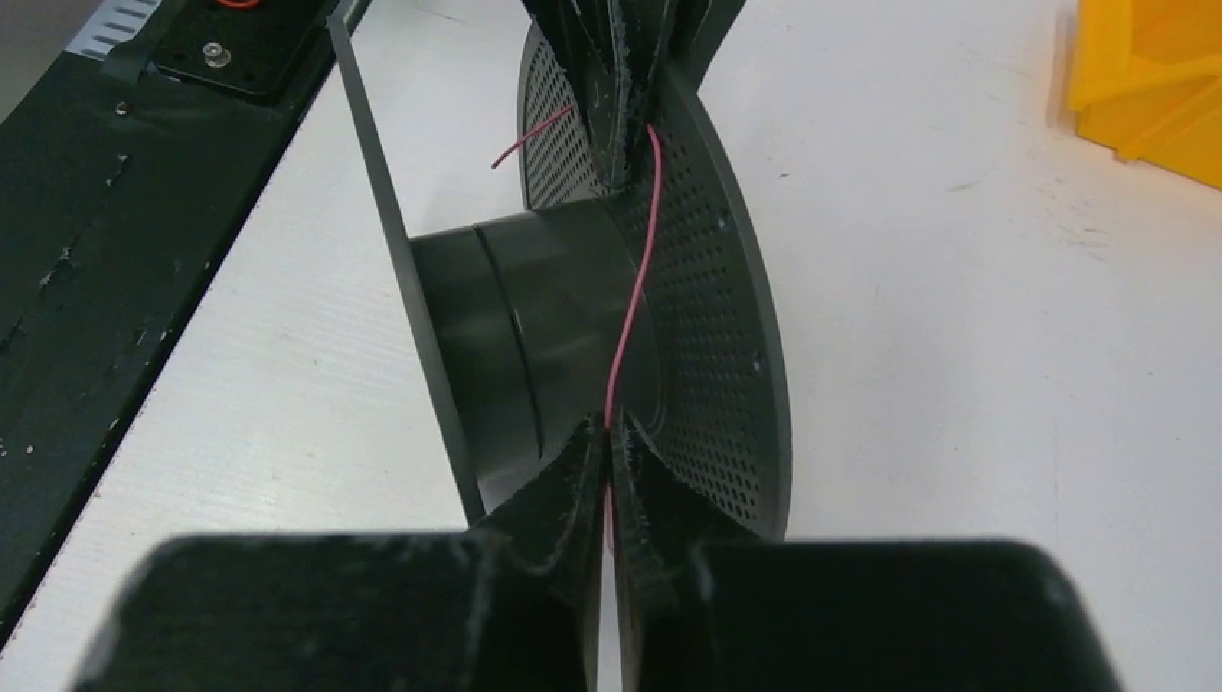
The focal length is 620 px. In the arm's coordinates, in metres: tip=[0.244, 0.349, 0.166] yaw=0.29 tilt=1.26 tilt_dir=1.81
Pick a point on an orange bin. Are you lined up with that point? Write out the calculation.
Orange bin: at (1126, 68)
Going straight down, the gripper lands at: (566, 509)
Error right in the picture ≈ 0.335 m
Error up in the picture ≈ 0.261 m
Picture right, in the arm's axes = (cos(yaw), sin(yaw)) = (cos(0.29), sin(0.29)) = (0.958, 0.286)
Picture up, in the arm's axes = (-sin(yaw), cos(yaw)) = (-0.286, 0.958)
Move = error right × picture right + error up × picture up = 0.335 × (0.958, 0.286) + 0.261 × (-0.286, 0.958) = (0.246, 0.346) m
Target = tip + move = (0.244, 0.349) + (0.246, 0.346) = (0.490, 0.695) m
Distance to move = √(0.246² + 0.346²) = 0.425 m
Lined up (within 0.02 m)? 0.425 ≥ 0.02, so no
